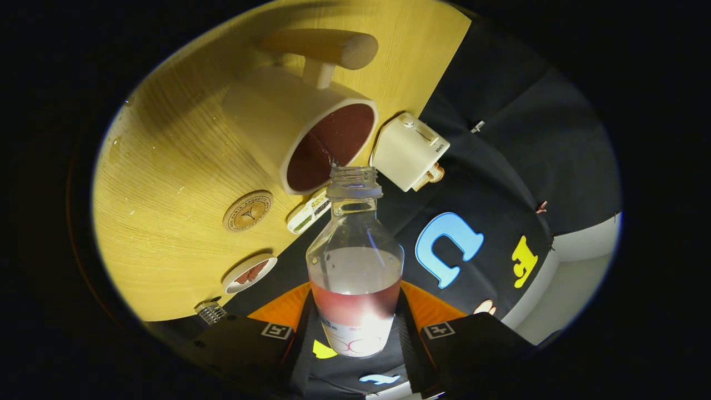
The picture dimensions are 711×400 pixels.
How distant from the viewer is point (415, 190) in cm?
53.6

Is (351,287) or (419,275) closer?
(351,287)

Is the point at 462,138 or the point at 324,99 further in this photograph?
the point at 462,138

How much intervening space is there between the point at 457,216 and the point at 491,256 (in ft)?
1.035

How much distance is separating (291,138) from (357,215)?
2.14 inches

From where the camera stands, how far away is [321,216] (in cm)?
64.0

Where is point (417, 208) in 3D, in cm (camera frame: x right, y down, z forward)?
(22.6, 0.6, 69.5)

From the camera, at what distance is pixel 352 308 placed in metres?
0.088

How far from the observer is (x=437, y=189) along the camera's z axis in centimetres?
72.5

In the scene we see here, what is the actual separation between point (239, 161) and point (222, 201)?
0.211 feet

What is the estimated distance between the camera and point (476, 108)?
671 millimetres

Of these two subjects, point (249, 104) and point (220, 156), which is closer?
point (249, 104)

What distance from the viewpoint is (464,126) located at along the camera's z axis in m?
0.789

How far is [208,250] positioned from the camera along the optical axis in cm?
20.0

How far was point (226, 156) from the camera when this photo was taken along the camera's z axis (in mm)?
143

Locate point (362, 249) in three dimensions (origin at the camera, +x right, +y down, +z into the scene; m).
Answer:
(0.001, 0.024, 0.090)

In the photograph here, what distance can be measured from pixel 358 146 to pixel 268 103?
0.249ft

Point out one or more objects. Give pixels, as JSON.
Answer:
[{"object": "rounded wooden handle", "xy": [328, 48]}, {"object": "wooden table", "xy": [166, 183]}]
